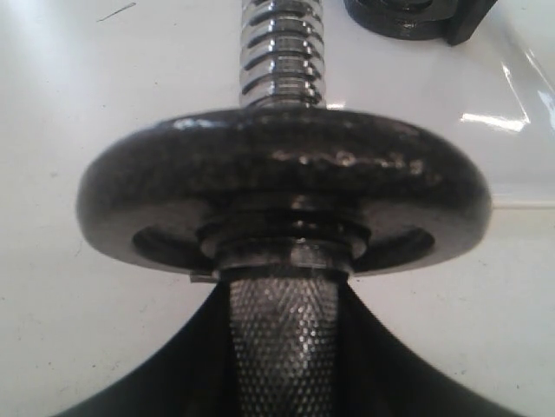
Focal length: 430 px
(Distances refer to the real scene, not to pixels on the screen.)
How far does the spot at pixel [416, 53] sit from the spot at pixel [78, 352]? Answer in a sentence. Measured point to point, the spot at pixel [78, 352] and the spot at pixel [416, 53] are 26.5 cm apart.
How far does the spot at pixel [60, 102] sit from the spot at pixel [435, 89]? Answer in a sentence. Measured point to point, the spot at pixel [435, 89] and the spot at pixel [60, 102] are 23.5 cm apart.
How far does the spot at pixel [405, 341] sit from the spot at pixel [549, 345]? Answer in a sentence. Measured point to point, the spot at pixel [549, 345] and the spot at pixel [405, 341] are 5.6 cm apart.
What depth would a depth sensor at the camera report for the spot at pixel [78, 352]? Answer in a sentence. The photo places the spot at pixel [78, 352] at a depth of 17.3 cm.
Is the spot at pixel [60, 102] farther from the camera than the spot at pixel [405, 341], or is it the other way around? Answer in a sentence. Measured from the camera, the farther of the spot at pixel [60, 102] and the spot at pixel [405, 341] is the spot at pixel [60, 102].
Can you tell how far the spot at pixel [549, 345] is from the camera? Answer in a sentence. The spot at pixel [549, 345] appears at a camera distance of 16.9 cm.
